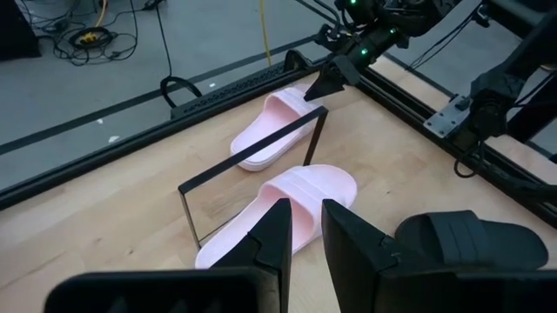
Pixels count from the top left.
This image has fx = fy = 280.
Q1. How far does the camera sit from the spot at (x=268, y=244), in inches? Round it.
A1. Roughly 3 inches.

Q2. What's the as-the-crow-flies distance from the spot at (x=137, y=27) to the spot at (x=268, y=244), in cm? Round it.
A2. Roughly 275 centimetres.

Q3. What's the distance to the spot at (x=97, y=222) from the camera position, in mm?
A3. Roughly 404 millimetres.

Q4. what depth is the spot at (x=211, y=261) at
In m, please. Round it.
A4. Roughly 0.32 metres.

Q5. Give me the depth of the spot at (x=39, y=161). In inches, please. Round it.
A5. Roughly 56 inches.

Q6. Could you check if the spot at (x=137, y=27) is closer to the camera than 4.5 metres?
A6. Yep.

